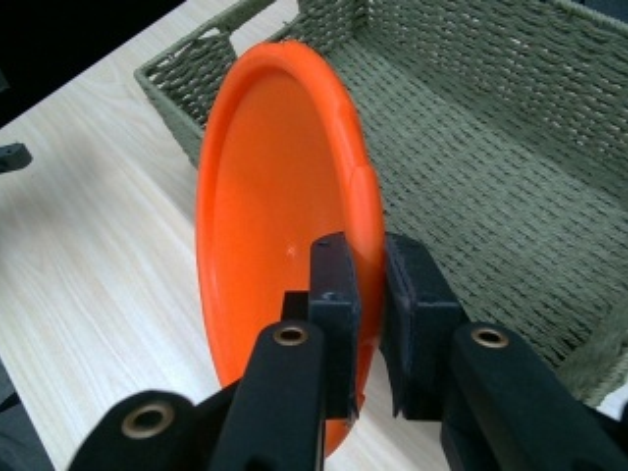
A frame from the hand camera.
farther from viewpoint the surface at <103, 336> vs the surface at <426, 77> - The surface at <426, 77>
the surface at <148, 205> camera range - 439 mm
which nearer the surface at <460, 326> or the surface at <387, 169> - The surface at <460, 326>
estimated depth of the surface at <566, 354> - 308 mm
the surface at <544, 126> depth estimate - 390 mm
